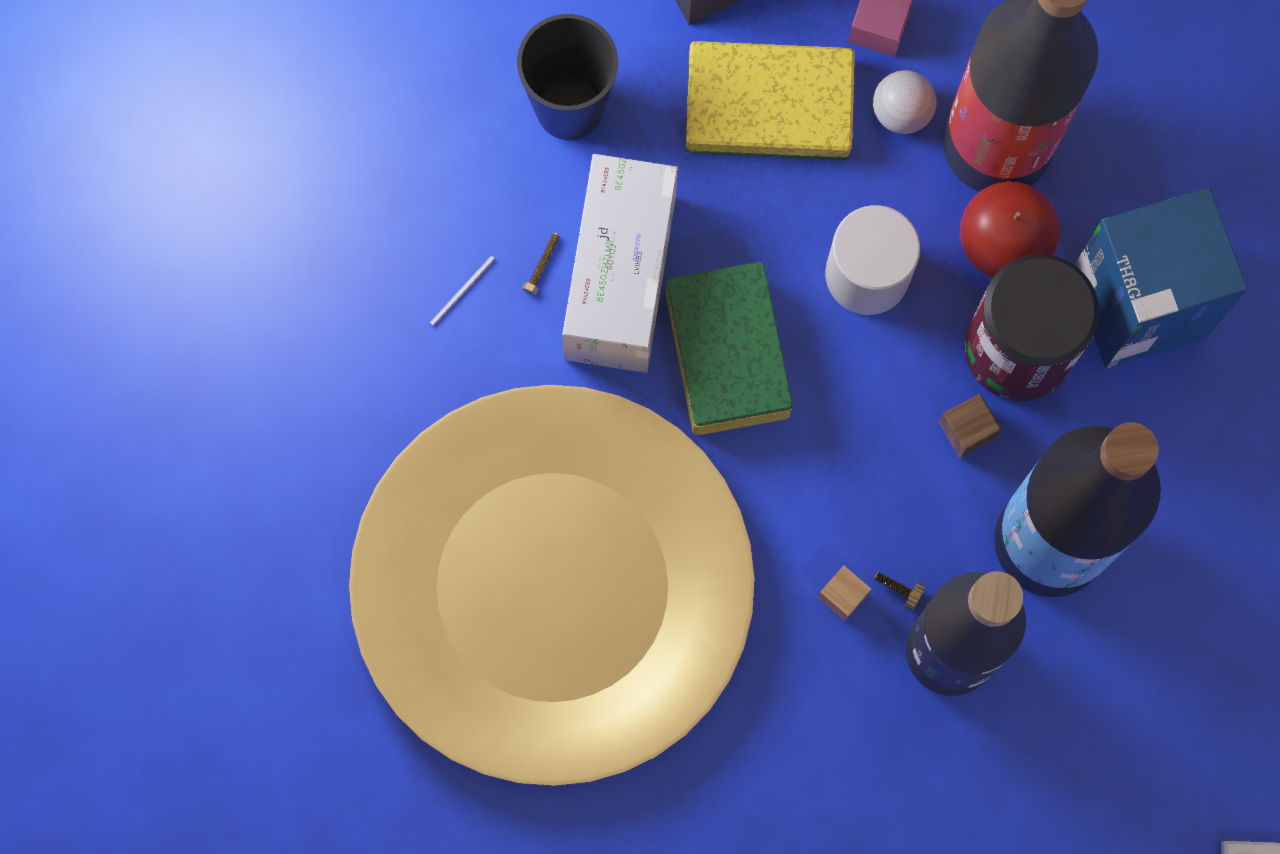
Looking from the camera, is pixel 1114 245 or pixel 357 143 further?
pixel 357 143

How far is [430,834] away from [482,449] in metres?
0.255

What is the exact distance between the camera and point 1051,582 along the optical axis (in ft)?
6.039

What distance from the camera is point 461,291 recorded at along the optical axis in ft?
6.333

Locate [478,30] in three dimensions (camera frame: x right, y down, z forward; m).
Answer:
(-0.112, -0.274, 1.973)

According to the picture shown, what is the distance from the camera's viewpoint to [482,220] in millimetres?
1945

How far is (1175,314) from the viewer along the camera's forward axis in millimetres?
1815

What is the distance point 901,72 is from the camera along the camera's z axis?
6.346 ft

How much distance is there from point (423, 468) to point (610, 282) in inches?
6.92

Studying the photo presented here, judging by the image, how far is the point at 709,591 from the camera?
1.879 m

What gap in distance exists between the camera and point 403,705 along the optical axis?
185.3cm

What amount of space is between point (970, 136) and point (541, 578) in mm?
405

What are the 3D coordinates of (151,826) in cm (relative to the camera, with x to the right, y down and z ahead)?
(-31.7, 26.0, 185.6)

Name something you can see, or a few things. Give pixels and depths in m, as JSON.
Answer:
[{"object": "bottle", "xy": [1079, 508], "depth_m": 1.686}, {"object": "box", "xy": [1161, 276], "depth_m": 1.809}]

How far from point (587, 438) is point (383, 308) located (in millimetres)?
167

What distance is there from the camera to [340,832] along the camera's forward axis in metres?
1.856

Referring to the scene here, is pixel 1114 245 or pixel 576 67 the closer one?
pixel 1114 245
